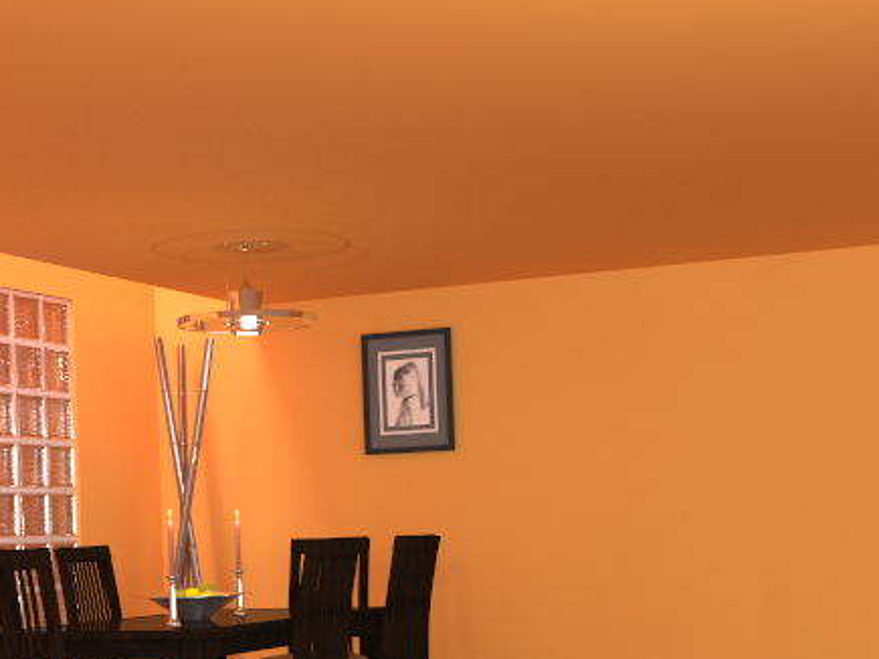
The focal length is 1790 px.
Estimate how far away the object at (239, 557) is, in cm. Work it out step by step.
Edges: (238, 509), (240, 618)
Actual span ≈ 33.5 cm
Span in the image = √((240 - 238)² + (618 - 509)²) = 109 px
Distance = focal length · actual span / span in the image = 1790 · 33.5 / 109 = 550.1 cm
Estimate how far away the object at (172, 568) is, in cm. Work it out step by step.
Edges: (169, 511), (174, 625)
Actual span ≈ 31.5 cm
Span in the image = √((174 - 169)² + (625 - 511)²) = 114 px
Distance = focal length · actual span / span in the image = 1790 · 31.5 / 114 = 494.6 cm
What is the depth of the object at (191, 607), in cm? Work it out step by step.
Edges: (146, 601), (234, 605)
Actual span ≈ 25.6 cm
Span in the image = √((234 - 146)² + (605 - 601)²) = 88 px
Distance = focal length · actual span / span in the image = 1790 · 25.6 / 88 = 520.7 cm
